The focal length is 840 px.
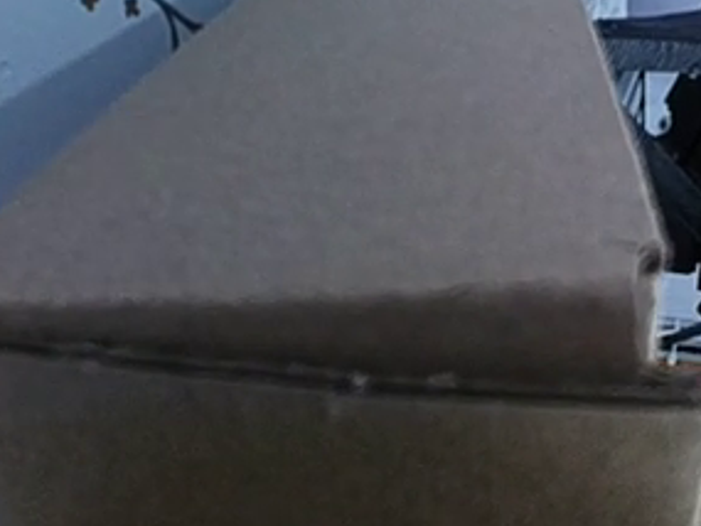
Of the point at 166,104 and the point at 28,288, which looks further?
the point at 166,104

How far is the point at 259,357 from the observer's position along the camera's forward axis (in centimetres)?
5.4

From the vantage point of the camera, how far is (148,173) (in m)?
0.070

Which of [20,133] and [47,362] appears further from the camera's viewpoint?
[20,133]

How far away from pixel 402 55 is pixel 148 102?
0.028 metres

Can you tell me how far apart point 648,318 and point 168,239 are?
0.033 m

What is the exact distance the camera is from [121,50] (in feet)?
0.450

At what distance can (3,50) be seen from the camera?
11.4 centimetres

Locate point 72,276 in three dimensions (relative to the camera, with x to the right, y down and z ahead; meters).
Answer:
(-0.019, 0.001, 0.056)

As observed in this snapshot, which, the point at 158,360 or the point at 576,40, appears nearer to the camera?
the point at 158,360

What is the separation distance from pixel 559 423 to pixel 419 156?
25 millimetres

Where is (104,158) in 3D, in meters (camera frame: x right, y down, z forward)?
(-0.022, -0.009, 0.073)

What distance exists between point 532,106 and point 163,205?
33mm

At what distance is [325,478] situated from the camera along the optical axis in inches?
2.21

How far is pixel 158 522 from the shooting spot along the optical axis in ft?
0.200

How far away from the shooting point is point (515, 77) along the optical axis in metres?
0.079

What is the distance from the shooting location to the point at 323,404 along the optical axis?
5.3 cm
